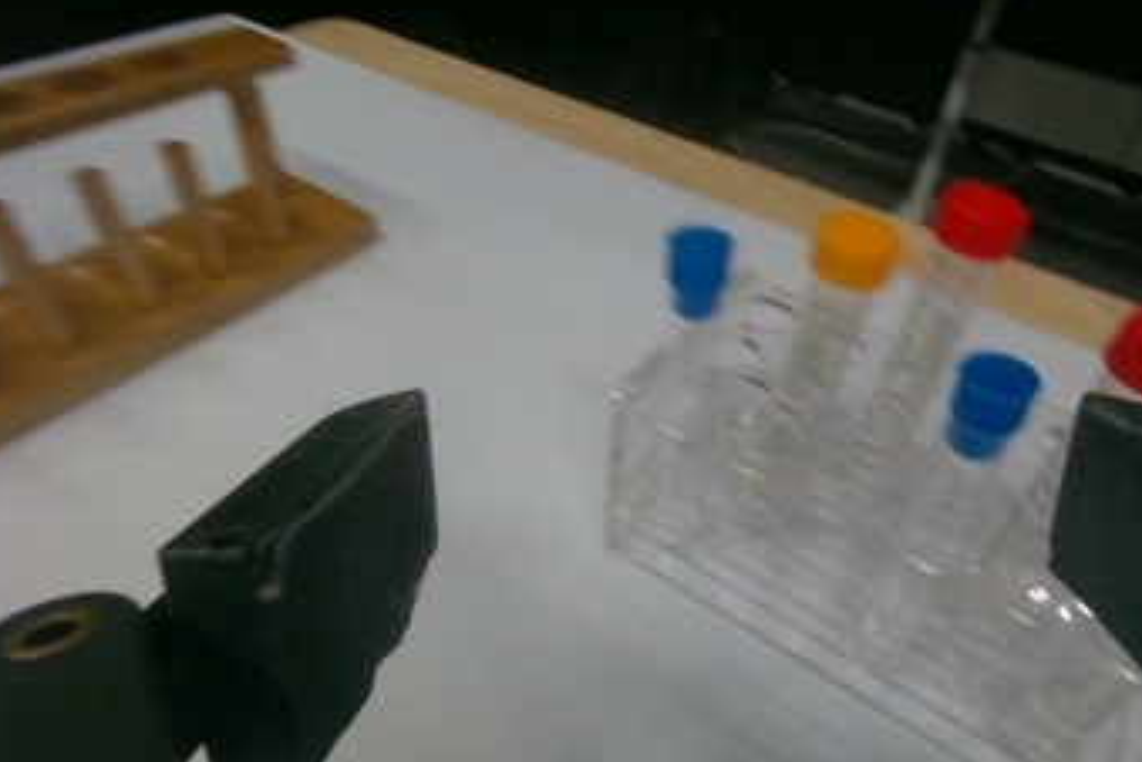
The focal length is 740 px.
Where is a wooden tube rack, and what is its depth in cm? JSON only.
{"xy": [92, 311], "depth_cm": 27.9}
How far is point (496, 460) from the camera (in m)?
0.268
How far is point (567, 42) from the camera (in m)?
1.508
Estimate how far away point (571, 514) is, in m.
0.254
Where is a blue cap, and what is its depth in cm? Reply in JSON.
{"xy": [998, 382], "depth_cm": 15.8}
